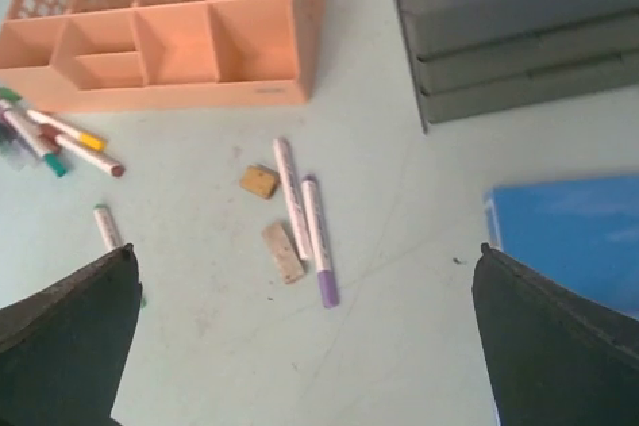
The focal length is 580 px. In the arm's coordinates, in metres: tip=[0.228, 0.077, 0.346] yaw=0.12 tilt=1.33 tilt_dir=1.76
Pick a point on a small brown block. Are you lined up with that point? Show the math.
Small brown block: at (276, 238)
Going straight down, the gripper lands at: (428, 389)
Offset right in the picture ~ -0.122 m
Offset up in the picture ~ 0.131 m
Picture right, in the arm's axes = (cos(yaw), sin(yaw)) = (cos(0.12), sin(0.12)) = (0.993, 0.120)
Picture up, in the arm's axes = (-sin(yaw), cos(yaw)) = (-0.120, 0.993)
Move = offset right * picture right + offset up * picture up = -0.122 * (0.993, 0.120) + 0.131 * (-0.120, 0.993) = (-0.137, 0.115) m
Target = tip + move = (0.228, 0.077) + (-0.137, 0.115) = (0.091, 0.192) m
Distance to move = sqrt((-0.137)**2 + 0.115**2) = 0.179 m
Lined up (within 0.02 m)? 0.179 >= 0.02, so no
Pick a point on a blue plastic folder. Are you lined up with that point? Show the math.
Blue plastic folder: at (611, 233)
Going straight down, the gripper lands at: (428, 389)
Offset right in the picture ~ 0.148 m
Offset up in the picture ~ 0.108 m
Picture right, in the arm's axes = (cos(yaw), sin(yaw)) = (cos(0.12), sin(0.12)) = (0.993, 0.120)
Picture up, in the arm's axes = (-sin(yaw), cos(yaw)) = (-0.120, 0.993)
Move = offset right * picture right + offset up * picture up = 0.148 * (0.993, 0.120) + 0.108 * (-0.120, 0.993) = (0.134, 0.125) m
Target = tip + move = (0.228, 0.077) + (0.134, 0.125) = (0.362, 0.202) m
Distance to move = sqrt(0.134**2 + 0.125**2) = 0.183 m
Lined up (within 0.02 m)? 0.183 >= 0.02, so no
